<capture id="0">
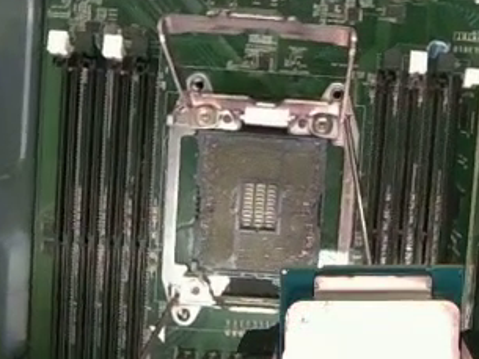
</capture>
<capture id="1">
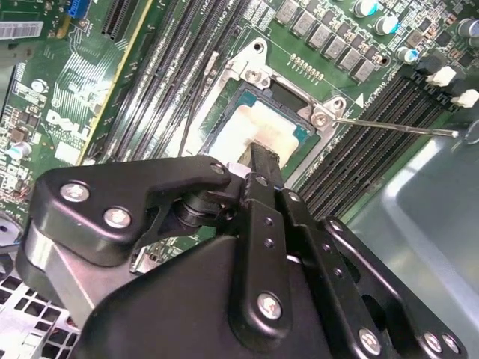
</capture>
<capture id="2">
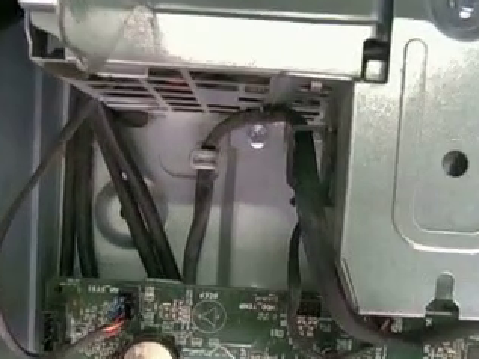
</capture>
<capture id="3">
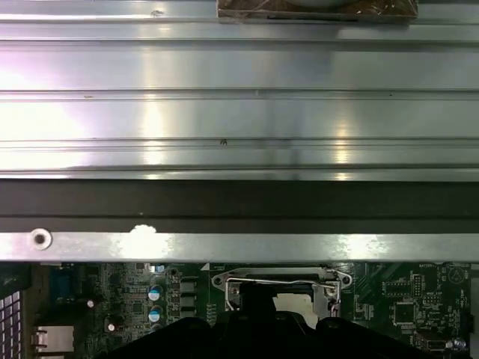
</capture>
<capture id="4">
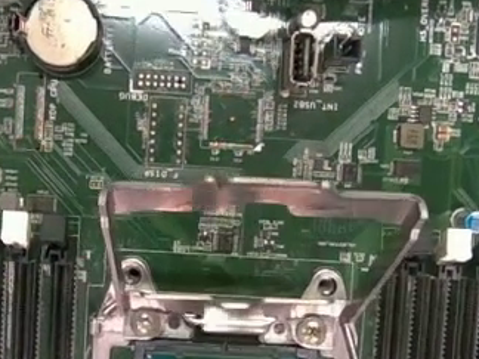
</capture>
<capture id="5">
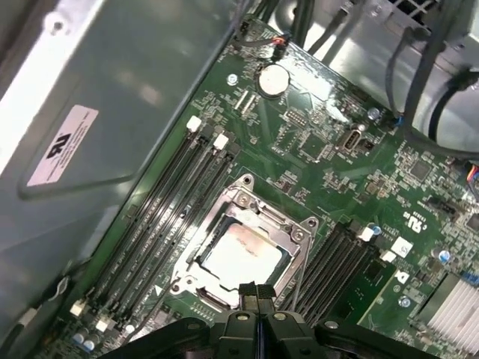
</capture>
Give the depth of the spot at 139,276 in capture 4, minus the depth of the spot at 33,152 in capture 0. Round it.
-10cm.

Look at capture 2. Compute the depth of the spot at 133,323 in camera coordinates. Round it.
22cm.

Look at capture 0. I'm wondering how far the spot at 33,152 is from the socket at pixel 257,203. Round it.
9cm.

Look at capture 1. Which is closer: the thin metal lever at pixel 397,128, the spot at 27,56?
The spot at 27,56.

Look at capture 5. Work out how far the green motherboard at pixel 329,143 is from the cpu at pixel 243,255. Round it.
10cm.

